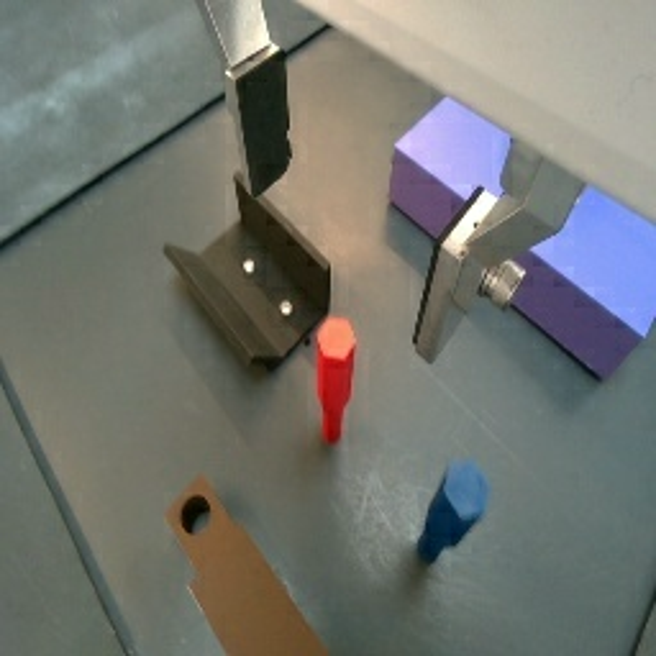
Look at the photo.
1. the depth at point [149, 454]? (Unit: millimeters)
around 305 millimeters
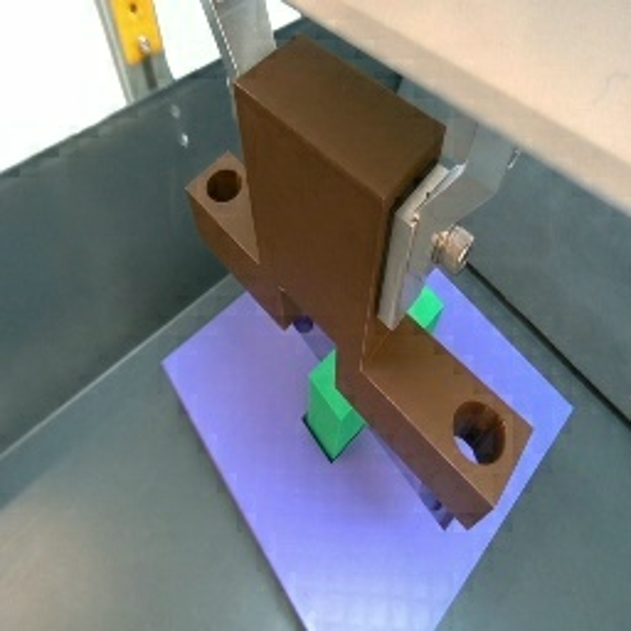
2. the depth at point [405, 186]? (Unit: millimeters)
around 104 millimeters
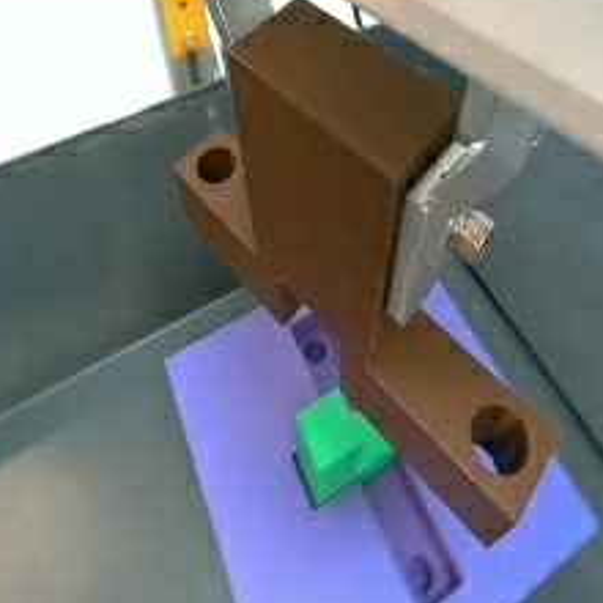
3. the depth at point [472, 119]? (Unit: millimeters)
around 98 millimeters
